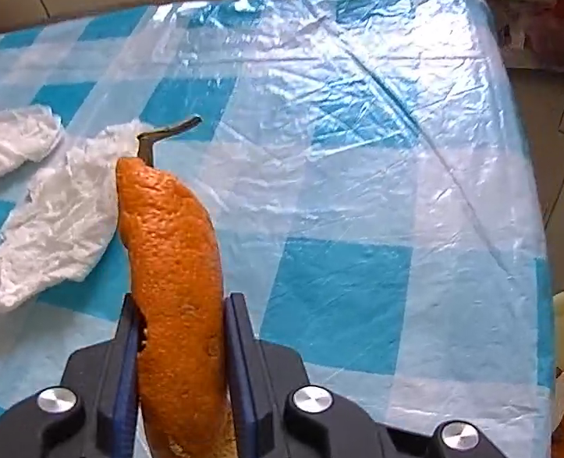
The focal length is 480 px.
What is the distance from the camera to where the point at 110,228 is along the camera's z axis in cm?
21.9

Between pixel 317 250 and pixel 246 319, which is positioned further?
pixel 317 250

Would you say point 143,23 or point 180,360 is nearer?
point 180,360

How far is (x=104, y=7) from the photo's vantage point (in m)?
1.19

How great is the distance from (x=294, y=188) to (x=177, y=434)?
0.15 meters

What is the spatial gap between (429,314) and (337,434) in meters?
0.12

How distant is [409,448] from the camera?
0.261 ft

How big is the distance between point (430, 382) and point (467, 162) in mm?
109

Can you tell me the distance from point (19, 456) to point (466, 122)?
0.24 metres

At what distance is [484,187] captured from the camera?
0.692 ft

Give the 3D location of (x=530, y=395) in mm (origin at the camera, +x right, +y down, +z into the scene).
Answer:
(94, 61, 153)

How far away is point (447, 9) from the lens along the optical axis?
295 mm

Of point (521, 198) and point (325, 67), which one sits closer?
point (521, 198)

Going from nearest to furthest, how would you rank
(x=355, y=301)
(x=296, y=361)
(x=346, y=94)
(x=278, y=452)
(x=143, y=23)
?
(x=278, y=452), (x=296, y=361), (x=355, y=301), (x=346, y=94), (x=143, y=23)

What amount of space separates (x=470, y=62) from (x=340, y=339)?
0.610 ft

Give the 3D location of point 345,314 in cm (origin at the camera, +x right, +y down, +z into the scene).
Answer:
(2.6, 3.4, 18.8)

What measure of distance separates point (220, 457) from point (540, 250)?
159 millimetres

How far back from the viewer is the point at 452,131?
9.23 inches

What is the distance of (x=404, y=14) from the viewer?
0.979 feet

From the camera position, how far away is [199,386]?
0.333ft

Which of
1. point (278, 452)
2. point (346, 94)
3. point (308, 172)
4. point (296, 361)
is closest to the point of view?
point (278, 452)

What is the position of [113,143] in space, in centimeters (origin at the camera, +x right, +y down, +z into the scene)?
(-9.4, -4.8, 25.5)

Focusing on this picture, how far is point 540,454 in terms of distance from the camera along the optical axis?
0.457ft
